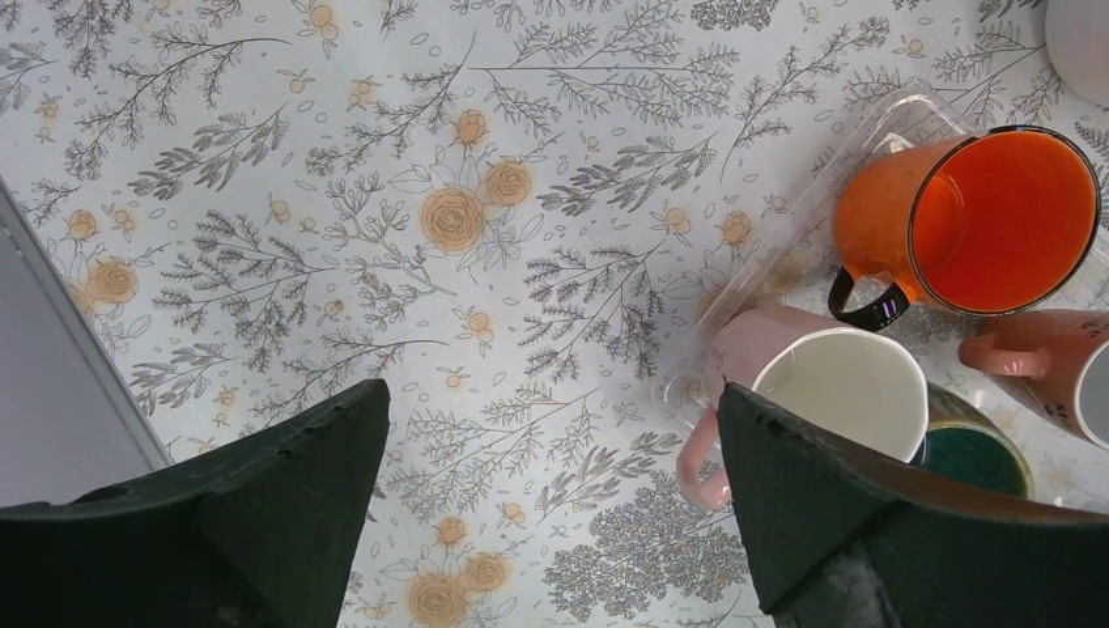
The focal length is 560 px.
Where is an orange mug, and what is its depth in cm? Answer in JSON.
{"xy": [968, 215], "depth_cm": 32.9}
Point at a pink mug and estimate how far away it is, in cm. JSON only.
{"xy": [829, 369], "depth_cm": 30.5}
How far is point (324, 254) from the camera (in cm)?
35.2
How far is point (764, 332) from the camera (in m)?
0.274
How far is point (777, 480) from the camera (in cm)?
10.7
